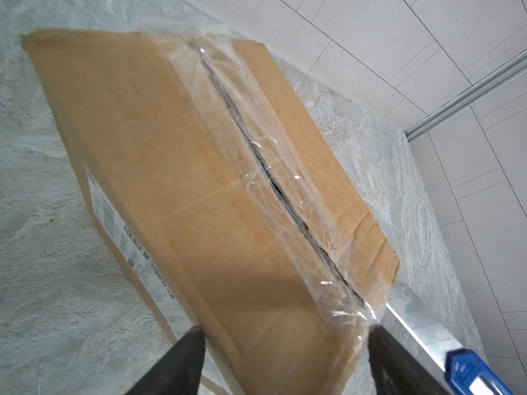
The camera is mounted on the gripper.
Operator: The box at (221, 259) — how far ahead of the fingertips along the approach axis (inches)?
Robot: 0.4 in
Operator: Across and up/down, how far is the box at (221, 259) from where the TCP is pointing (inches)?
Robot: left: 1.0 in, then up: 1.2 in
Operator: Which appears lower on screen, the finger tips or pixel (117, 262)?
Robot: the finger tips
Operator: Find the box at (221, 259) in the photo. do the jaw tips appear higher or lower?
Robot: lower
